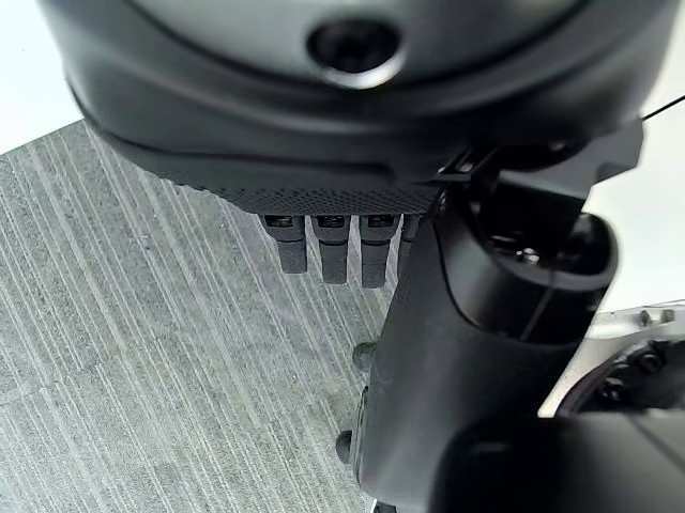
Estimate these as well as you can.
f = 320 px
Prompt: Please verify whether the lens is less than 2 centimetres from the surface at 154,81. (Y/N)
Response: N

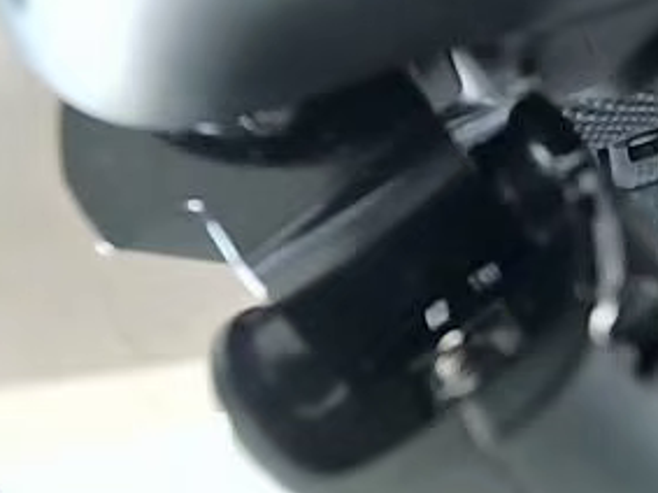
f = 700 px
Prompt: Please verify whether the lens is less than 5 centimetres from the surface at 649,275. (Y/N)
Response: N

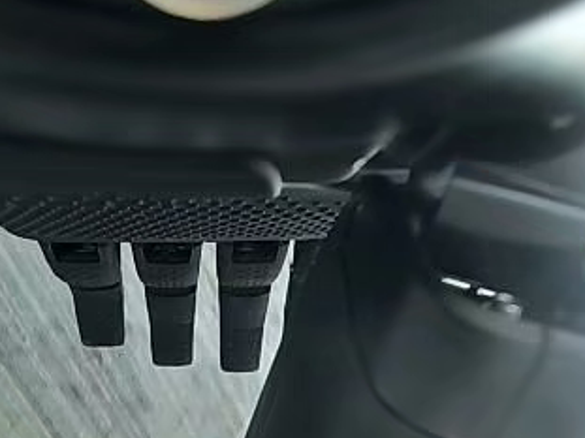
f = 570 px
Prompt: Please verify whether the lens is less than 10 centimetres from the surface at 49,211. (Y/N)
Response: Y

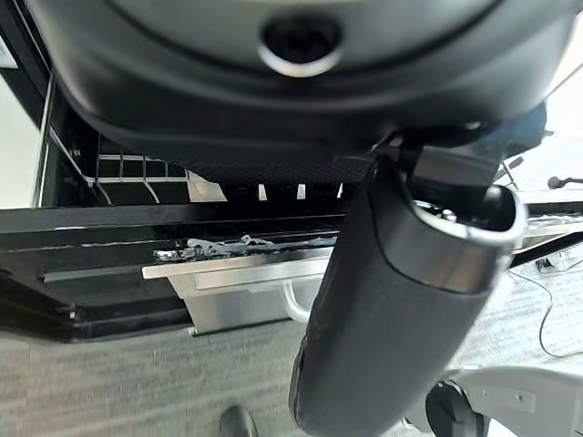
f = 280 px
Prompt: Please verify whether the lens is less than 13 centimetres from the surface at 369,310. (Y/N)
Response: Y

